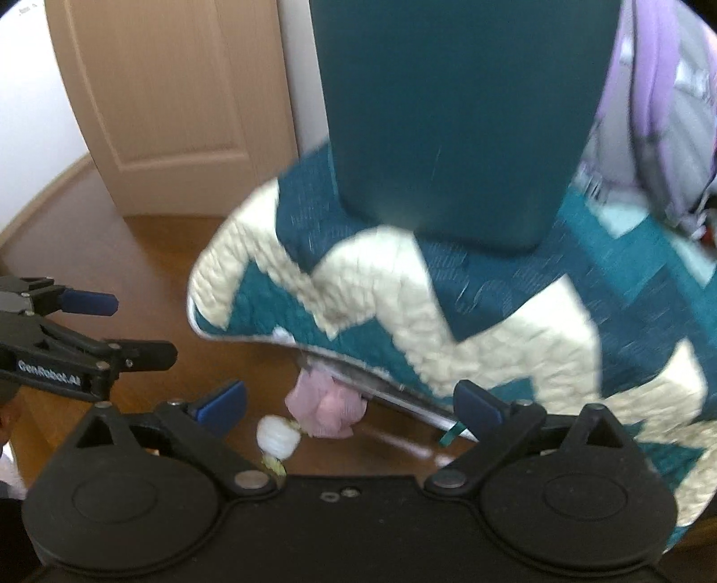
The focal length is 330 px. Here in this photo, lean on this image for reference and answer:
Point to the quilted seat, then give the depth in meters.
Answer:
[448, 314], 0.249 meters

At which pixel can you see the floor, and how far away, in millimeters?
(112, 269), 831 millimeters

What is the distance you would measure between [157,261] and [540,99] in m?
0.958

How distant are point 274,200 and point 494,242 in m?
0.203

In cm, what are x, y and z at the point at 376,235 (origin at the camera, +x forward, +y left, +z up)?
(26.7, -1.8, 5.6)

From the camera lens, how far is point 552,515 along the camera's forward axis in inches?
1.61

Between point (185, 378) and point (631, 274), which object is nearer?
point (631, 274)

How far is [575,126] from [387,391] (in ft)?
1.351

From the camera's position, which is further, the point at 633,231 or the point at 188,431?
the point at 633,231

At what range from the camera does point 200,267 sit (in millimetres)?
353

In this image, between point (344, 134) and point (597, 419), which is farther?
point (344, 134)

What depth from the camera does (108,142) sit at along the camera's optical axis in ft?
2.400

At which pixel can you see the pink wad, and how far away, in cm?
(327, 406), 49.5 cm

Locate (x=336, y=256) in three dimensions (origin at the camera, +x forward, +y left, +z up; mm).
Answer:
(266, 14, 39)

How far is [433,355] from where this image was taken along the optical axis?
28.8cm

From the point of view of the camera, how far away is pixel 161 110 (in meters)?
0.647

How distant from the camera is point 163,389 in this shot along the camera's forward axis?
596mm

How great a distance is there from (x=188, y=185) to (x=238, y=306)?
2.272 feet

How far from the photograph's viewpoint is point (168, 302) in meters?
0.738

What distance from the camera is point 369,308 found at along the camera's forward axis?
0.930 ft
